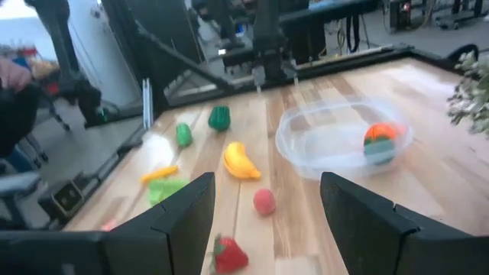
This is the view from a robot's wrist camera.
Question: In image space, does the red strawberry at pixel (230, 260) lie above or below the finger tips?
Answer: below

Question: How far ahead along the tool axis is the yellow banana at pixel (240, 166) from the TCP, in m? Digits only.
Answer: 0.233

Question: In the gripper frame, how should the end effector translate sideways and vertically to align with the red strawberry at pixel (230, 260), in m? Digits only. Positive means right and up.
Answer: (-0.026, -0.137)

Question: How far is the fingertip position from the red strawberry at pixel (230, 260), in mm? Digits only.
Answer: 163

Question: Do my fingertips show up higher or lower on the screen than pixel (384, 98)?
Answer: lower

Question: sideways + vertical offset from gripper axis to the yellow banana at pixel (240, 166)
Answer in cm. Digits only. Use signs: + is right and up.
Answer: (-1.9, -11.0)

